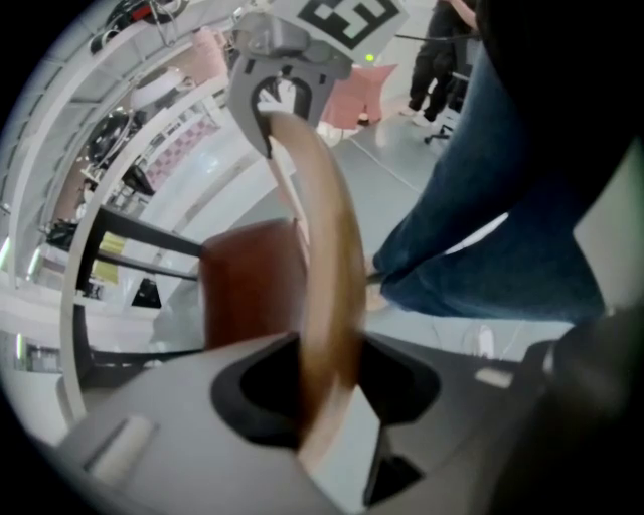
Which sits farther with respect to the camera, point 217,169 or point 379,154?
point 379,154

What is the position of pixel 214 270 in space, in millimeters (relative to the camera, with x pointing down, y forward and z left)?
(37, 382, 312)

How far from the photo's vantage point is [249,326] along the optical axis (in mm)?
332

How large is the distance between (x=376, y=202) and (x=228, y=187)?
134.4 centimetres

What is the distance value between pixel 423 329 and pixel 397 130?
1.572 metres

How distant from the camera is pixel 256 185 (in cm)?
120.0

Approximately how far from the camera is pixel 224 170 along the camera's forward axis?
2.232 feet

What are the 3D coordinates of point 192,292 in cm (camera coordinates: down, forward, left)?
(24.1, 84.2, 90.0)

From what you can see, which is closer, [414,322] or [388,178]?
[414,322]

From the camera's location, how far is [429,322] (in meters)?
0.629

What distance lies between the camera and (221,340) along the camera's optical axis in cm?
33.4

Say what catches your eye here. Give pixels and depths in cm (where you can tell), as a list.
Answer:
- seat [253,287]: 35.5 cm
- rail [327,252]

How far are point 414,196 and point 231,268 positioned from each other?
3.323ft

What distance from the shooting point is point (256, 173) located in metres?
1.248

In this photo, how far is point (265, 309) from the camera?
340 mm

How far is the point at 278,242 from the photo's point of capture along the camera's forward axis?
1.239ft

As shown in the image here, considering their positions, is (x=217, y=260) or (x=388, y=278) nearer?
(x=217, y=260)

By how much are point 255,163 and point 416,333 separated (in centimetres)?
186.1
